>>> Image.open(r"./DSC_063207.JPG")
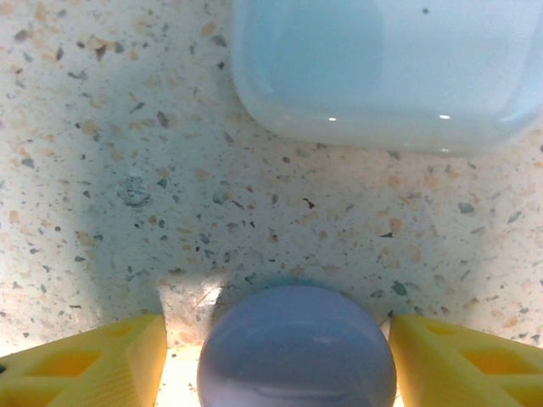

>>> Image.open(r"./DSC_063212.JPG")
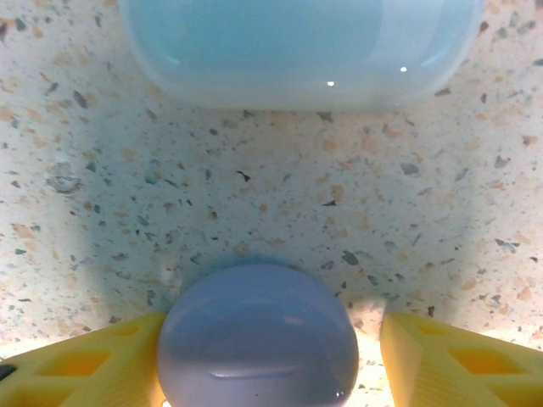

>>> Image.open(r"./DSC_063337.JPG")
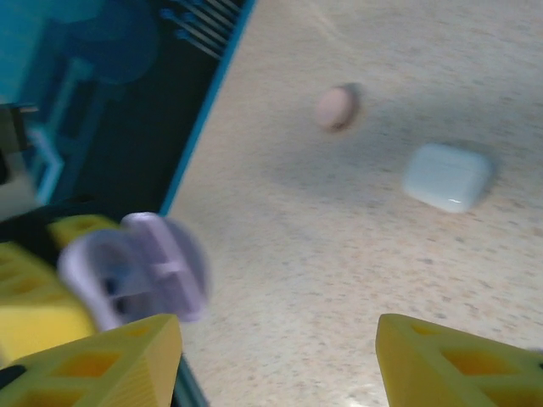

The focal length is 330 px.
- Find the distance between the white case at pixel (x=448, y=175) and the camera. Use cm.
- 23 centimeters
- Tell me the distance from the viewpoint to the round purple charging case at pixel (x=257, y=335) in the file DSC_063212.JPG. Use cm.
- 7 centimeters
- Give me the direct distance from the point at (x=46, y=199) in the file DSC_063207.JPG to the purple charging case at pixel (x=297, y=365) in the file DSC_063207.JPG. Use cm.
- 7 centimeters
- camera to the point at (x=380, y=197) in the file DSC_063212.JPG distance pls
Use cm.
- 8 centimeters
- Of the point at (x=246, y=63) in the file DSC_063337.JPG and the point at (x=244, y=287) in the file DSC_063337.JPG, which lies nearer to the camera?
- the point at (x=244, y=287) in the file DSC_063337.JPG
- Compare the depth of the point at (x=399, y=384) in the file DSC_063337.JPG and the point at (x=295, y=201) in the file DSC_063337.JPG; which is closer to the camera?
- the point at (x=399, y=384) in the file DSC_063337.JPG
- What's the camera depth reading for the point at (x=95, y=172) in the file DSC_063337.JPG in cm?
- 65 centimeters
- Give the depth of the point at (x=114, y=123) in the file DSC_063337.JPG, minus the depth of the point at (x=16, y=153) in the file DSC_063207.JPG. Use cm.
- 57 centimeters
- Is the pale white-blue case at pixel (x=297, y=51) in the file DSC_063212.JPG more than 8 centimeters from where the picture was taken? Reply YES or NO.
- NO
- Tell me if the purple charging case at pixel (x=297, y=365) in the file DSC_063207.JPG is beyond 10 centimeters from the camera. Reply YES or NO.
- NO
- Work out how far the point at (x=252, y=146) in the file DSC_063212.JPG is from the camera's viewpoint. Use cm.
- 8 centimeters
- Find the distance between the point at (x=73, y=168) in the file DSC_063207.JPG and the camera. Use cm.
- 8 centimeters
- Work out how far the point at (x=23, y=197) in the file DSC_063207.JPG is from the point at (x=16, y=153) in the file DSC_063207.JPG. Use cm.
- 1 centimeter
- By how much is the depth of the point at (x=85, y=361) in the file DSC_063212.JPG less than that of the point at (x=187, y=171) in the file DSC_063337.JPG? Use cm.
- 58 centimeters
